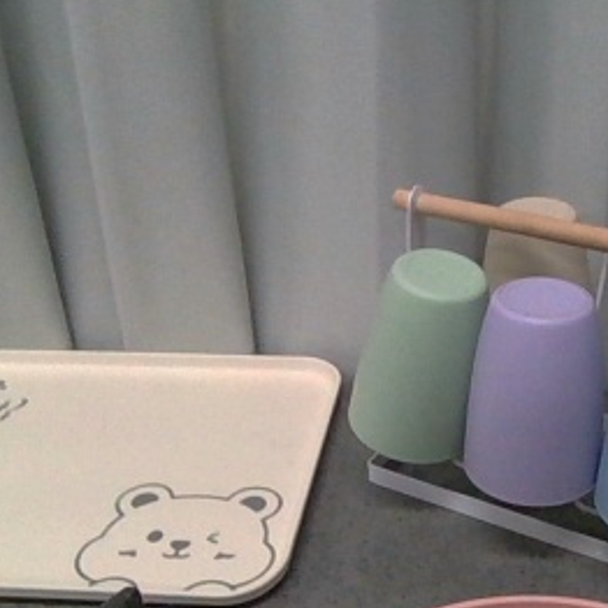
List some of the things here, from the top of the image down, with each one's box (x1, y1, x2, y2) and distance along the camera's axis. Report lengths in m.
- beige cup: [483, 197, 592, 292]; 0.565 m
- green cup: [348, 248, 487, 464]; 0.514 m
- purple cup: [464, 276, 606, 506]; 0.470 m

